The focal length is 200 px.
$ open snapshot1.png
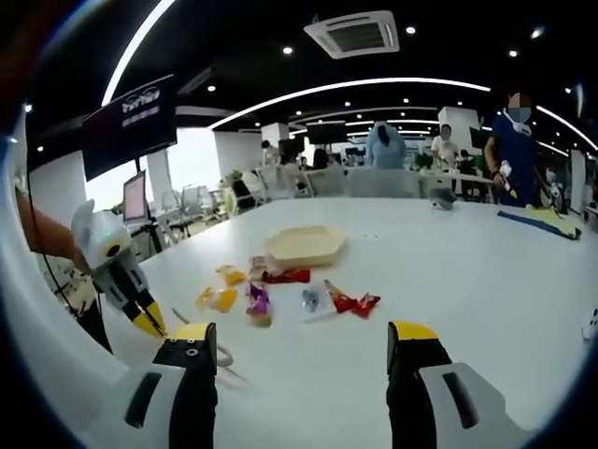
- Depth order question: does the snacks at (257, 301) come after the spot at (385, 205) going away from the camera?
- No.
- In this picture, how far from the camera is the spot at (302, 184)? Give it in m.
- Approximately 2.33 metres.
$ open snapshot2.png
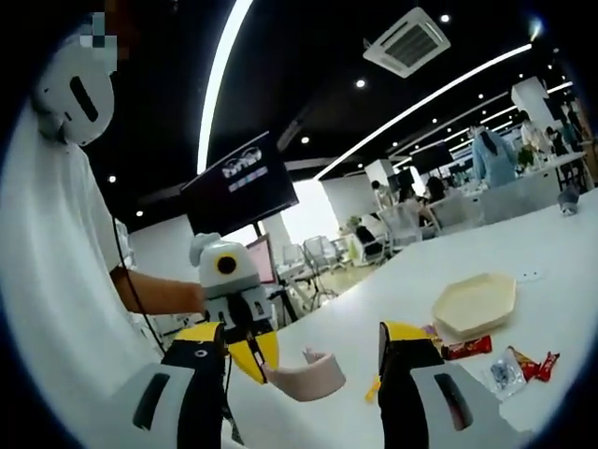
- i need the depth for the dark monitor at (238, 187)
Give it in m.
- Approximately 0.85 metres.
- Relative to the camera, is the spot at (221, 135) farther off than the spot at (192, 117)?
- Yes.
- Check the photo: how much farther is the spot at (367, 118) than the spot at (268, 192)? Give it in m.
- Approximately 2.70 metres.
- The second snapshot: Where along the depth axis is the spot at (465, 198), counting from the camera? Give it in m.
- Approximately 1.30 metres.
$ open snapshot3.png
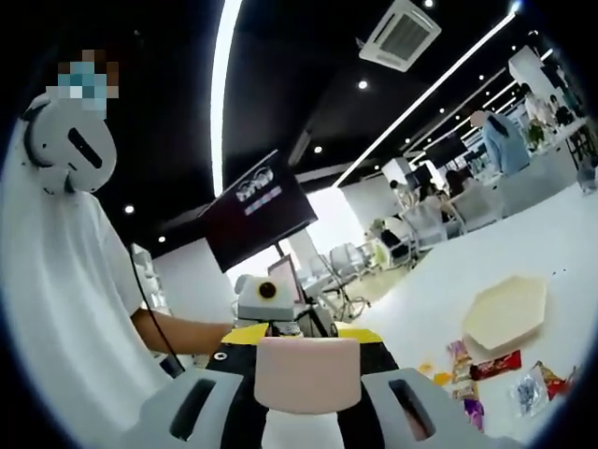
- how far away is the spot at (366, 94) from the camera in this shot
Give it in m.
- Approximately 2.59 metres.
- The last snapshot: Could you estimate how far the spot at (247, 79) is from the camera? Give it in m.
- Approximately 1.63 metres.
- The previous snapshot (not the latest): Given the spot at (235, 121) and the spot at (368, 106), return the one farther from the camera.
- The spot at (368, 106).
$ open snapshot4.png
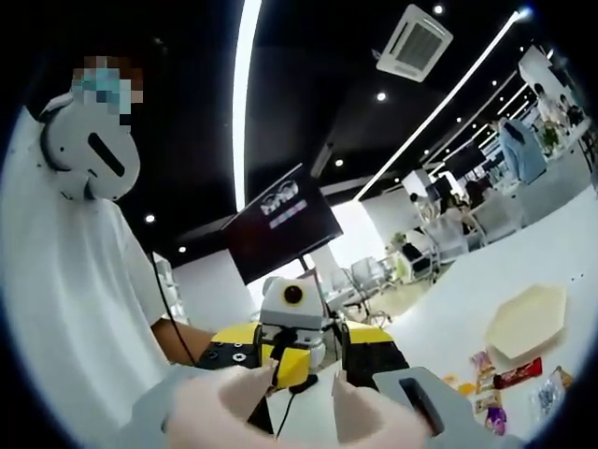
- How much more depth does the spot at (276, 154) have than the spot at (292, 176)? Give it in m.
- Approximately 2.13 metres.
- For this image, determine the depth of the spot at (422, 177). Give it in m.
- Approximately 5.06 metres.
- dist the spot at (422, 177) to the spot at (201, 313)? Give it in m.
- Approximately 6.92 metres.
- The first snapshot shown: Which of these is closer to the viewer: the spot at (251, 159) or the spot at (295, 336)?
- The spot at (295, 336).
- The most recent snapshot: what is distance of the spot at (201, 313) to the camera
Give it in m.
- Approximately 3.60 metres.
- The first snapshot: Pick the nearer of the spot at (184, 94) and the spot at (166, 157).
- The spot at (184, 94).
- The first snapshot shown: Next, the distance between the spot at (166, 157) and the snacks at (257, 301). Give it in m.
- Approximately 5.27 metres.
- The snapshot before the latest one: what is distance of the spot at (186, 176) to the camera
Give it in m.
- Approximately 2.62 metres.
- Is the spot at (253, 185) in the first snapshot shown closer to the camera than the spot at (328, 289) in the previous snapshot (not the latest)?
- No.
